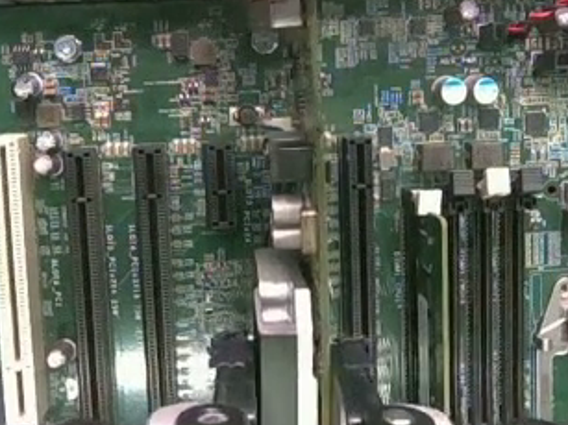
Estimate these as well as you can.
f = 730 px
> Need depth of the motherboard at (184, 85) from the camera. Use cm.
Approximately 21.4 cm
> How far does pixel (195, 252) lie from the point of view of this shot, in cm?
Approximately 22.3 cm
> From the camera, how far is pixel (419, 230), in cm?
Approximately 21.5 cm
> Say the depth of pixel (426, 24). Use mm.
Approximately 217 mm
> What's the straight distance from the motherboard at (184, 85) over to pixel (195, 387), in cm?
Approximately 9.3 cm
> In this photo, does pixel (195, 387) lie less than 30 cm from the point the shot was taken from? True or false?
True
